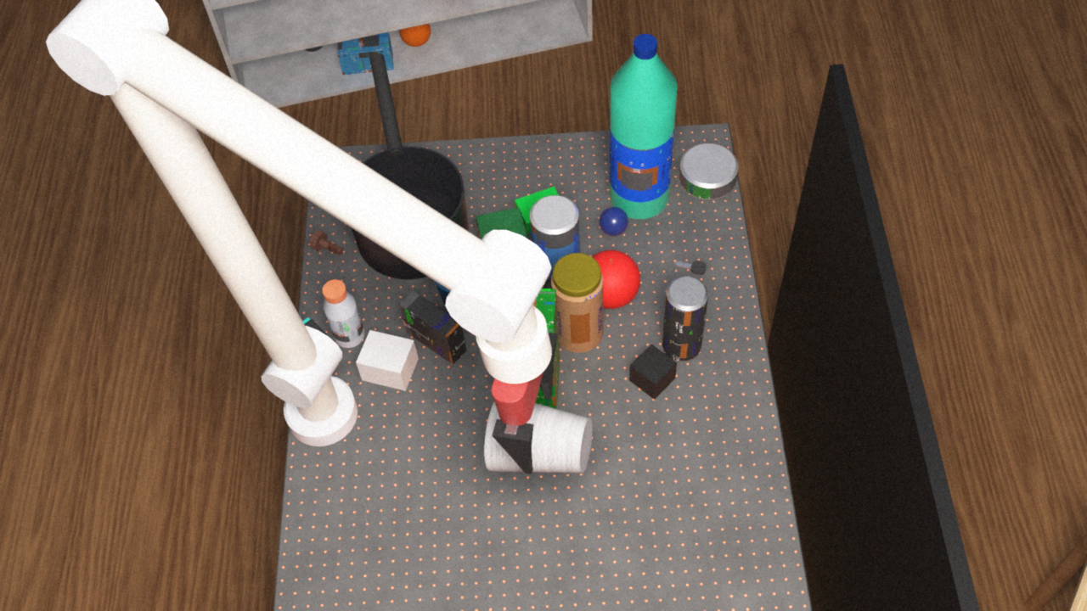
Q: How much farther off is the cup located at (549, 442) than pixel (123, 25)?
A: 27 centimetres.
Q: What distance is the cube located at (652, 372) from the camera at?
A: 154 centimetres.
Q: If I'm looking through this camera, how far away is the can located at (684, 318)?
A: 150 centimetres.
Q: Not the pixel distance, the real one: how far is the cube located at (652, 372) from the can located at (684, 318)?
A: 9 centimetres.
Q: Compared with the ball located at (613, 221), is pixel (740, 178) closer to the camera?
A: No.
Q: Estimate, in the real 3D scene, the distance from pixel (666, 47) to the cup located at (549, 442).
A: 187 centimetres.
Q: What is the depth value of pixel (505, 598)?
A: 143 centimetres.
